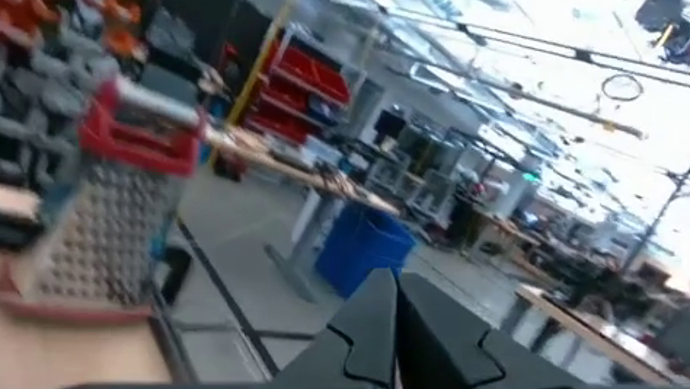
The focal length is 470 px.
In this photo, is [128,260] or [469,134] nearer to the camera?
[128,260]

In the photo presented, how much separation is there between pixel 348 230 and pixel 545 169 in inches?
97.73

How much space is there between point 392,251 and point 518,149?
231.7cm

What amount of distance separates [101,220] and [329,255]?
9.646ft

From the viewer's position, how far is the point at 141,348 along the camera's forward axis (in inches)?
22.52

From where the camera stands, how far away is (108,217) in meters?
0.491

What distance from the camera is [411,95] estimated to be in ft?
16.420

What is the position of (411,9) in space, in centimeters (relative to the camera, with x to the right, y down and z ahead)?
(68.4, -191.4, 491.0)

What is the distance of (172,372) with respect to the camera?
1.798ft

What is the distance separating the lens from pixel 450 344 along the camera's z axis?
68 millimetres

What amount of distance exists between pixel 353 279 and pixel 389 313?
10.737 ft

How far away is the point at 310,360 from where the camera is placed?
6.4cm

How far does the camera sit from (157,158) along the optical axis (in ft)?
1.667

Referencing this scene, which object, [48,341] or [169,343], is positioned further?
[169,343]

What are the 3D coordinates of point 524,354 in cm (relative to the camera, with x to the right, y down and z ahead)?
(2.5, 2.3, 6.5)

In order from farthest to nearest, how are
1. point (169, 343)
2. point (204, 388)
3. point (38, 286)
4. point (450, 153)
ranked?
point (450, 153)
point (169, 343)
point (38, 286)
point (204, 388)

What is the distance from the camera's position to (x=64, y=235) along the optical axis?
471 millimetres

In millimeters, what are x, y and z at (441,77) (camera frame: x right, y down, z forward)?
(1017, -1225, 4981)

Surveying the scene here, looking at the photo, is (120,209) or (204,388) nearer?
(204,388)

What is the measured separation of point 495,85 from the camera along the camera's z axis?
4.874 metres

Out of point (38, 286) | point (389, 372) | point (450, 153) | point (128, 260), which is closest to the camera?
point (389, 372)

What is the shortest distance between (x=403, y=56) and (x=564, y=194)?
84.87 inches

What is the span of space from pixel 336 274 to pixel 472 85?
2.709 m
